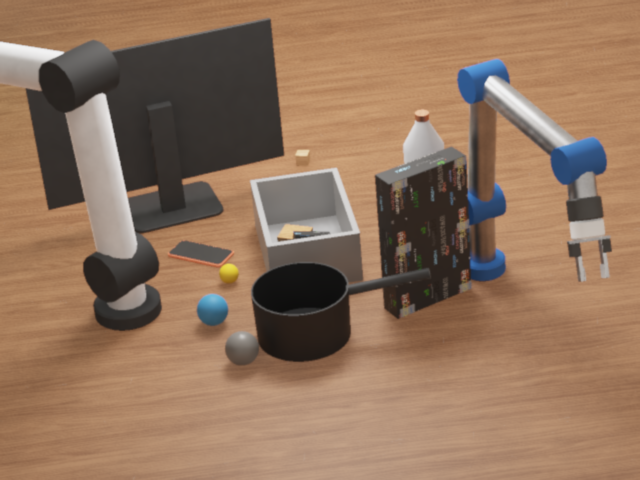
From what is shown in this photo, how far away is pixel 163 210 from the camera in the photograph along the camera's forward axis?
3891mm

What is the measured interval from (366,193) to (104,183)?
78.2 cm

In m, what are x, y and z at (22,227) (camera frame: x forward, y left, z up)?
(3.910, 0.701, 0.029)

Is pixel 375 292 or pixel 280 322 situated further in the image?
pixel 375 292

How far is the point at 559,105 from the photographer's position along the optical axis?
423.2 centimetres

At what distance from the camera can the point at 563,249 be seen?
363.8cm

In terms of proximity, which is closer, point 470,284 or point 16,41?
point 470,284

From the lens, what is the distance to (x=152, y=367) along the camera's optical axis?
3.38 metres

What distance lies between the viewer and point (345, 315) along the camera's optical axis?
3359 mm

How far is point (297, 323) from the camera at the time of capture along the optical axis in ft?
10.82

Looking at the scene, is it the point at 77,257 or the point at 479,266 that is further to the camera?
the point at 77,257

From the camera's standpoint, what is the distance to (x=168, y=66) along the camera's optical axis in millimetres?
3750

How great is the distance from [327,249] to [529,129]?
56.2 centimetres

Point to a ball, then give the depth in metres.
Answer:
(228, 273), 3.598 metres

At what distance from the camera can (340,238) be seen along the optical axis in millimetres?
3532

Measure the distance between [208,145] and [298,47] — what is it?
870mm

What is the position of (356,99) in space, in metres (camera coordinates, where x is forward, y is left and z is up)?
(4.353, -0.096, 0.368)

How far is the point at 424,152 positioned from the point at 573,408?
2.327 ft
